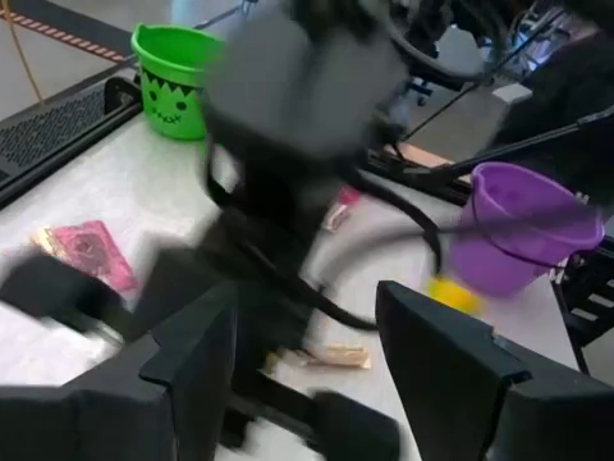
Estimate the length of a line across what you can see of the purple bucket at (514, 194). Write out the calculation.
True size ≈ 17.0 cm
Edges: (511, 294), (546, 178)
Size in pixels = sqrt((546 - 511)^2 + (294 - 178)^2) = 121 px
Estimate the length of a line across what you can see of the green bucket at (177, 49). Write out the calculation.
True size ≈ 17.9 cm
Edges: (159, 131), (179, 27)
Size in pixels = sqrt((179 - 159)^2 + (131 - 27)^2) = 106 px
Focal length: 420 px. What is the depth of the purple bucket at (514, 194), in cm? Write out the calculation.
Distance = focal length * true size / size in pixels = 420 * 17.0 / 121 = 59.0 cm
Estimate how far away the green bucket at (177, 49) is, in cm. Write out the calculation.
Distance = focal length * true size / size in pixels = 420 * 17.9 / 106 = 70.9 cm
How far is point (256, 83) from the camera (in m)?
0.13
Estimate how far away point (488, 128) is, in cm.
202.9
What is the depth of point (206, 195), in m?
0.59
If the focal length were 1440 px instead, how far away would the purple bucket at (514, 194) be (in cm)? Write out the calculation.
Distance = focal length * true size / size in pixels = 1440 * 17.0 / 121 = 202.3 cm
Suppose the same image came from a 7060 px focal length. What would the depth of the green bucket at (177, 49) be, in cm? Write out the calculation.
Distance = focal length * true size / size in pixels = 7060 * 17.9 / 106 = 1192.2 cm
